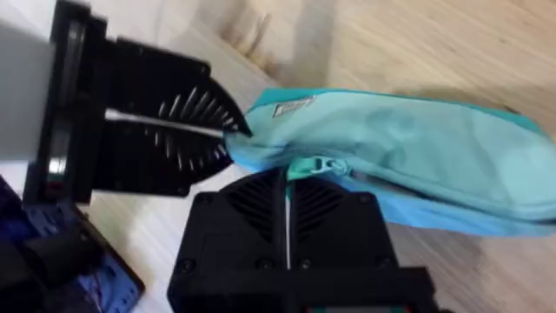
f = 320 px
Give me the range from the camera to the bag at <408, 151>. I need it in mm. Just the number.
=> 203
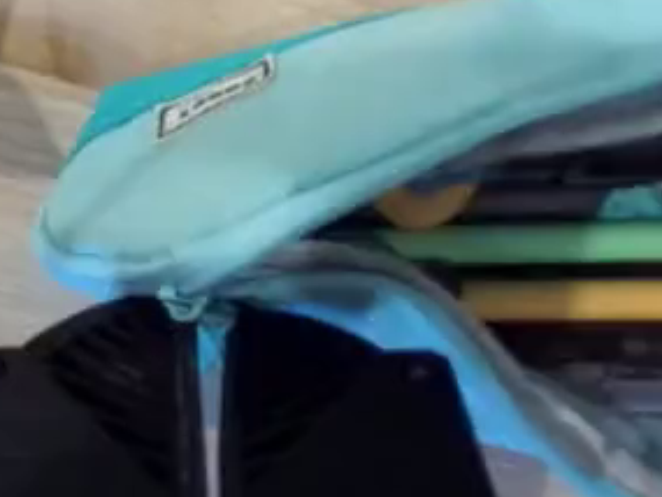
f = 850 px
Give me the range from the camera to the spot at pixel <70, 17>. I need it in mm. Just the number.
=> 260
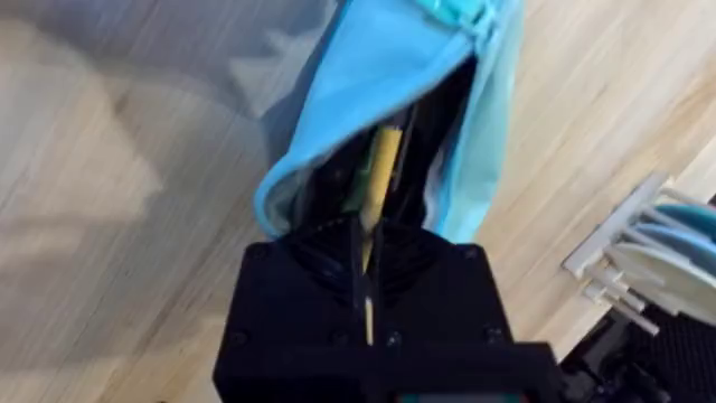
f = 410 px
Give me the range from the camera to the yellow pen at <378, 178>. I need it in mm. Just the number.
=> 204
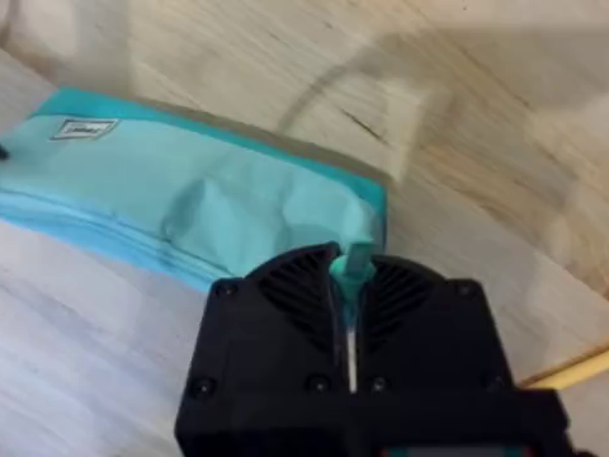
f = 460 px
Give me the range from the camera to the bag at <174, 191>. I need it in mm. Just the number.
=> 230
